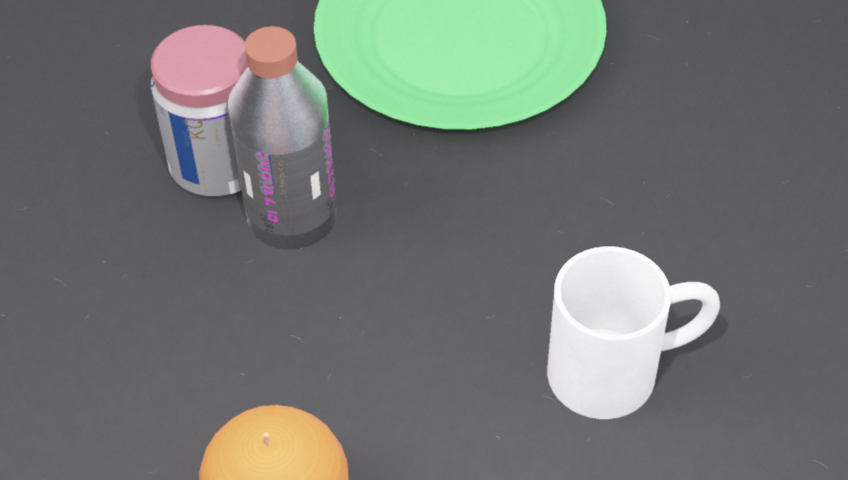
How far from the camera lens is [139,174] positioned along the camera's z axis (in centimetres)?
103.3

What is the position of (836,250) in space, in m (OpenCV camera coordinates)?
(0.269, 0.007, 0.985)

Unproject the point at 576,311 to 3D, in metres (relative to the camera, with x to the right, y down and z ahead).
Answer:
(0.093, 0.044, 0.921)

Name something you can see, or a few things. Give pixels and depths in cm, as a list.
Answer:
- jar [198,106]: 94.8 cm

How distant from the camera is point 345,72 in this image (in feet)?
3.510

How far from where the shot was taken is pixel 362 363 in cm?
93.5

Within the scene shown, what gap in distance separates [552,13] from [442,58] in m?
0.092

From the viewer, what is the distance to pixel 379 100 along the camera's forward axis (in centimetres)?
105.3

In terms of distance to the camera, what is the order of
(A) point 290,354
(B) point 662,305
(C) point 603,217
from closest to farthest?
(B) point 662,305 → (A) point 290,354 → (C) point 603,217

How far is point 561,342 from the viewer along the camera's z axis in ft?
2.866

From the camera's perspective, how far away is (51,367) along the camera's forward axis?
3.071 ft

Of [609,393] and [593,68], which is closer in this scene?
[609,393]

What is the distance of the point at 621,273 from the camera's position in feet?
2.938

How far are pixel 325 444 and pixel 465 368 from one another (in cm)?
13.8

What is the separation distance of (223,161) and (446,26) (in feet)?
0.727

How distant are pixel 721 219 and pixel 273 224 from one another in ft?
0.970

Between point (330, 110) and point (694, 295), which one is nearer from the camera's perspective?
point (694, 295)

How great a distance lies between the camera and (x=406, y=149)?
41.12 inches
